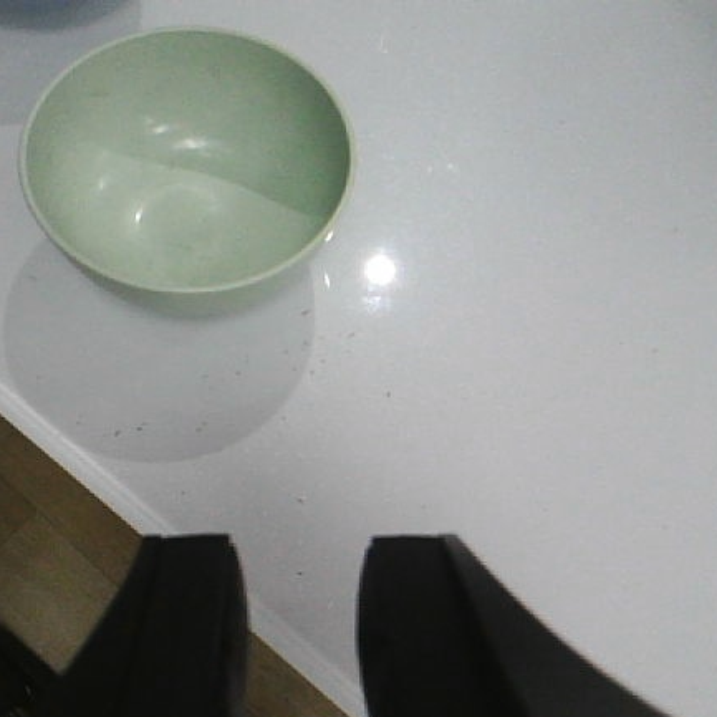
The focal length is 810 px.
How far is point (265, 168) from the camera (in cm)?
37.5
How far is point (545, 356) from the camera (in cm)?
36.6
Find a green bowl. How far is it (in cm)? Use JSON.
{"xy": [186, 158], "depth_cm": 37.7}
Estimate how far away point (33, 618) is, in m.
1.01
